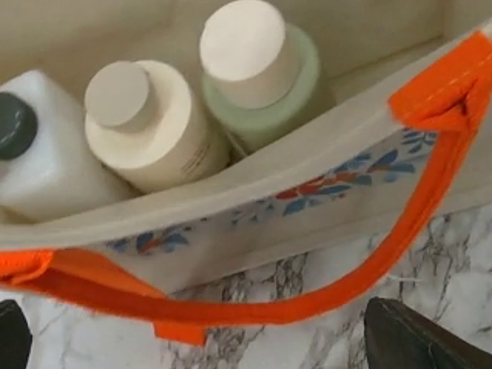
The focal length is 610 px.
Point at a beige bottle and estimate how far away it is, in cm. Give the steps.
Pixel: (151, 133)
Edge pixels: (102, 160), (194, 97)
Size in the image = sqrt((194 - 102)^2 + (160 - 97)^2) = 112 px
Physical size ≈ 6.3 cm
Depth = focal length * physical size / size in the image = 610 * 6.3 / 112 = 34.3 cm
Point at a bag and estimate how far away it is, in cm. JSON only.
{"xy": [468, 10], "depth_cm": 30.8}
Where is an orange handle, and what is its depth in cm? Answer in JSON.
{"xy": [446, 99], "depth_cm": 19.3}
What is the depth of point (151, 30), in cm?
38.6
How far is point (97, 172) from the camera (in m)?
0.353
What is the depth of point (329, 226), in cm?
42.7
